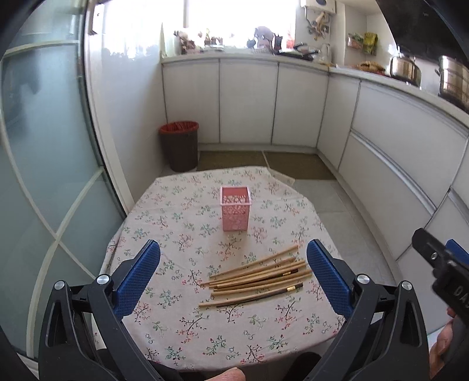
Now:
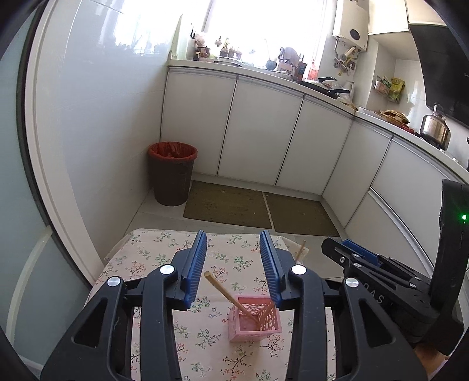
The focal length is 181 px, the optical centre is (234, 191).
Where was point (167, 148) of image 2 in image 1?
[174, 127]
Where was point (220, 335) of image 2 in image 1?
[217, 227]
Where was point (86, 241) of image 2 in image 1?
[123, 181]
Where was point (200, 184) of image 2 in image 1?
[207, 152]
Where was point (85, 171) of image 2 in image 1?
[116, 145]
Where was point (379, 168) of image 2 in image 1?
[355, 110]
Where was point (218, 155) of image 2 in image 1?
[217, 125]
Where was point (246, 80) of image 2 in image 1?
[227, 61]
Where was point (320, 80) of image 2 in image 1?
[294, 47]
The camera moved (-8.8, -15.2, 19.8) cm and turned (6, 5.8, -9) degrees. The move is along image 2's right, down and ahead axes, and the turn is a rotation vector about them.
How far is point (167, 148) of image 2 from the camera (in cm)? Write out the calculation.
Same point in image 1: (174, 127)
Lens distortion: too large to triangulate
Depth ≈ 97.5 cm
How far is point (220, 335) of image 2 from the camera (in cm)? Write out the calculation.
Same point in image 1: (217, 227)
Lens distortion: too large to triangulate
Depth ≈ 28.0 cm
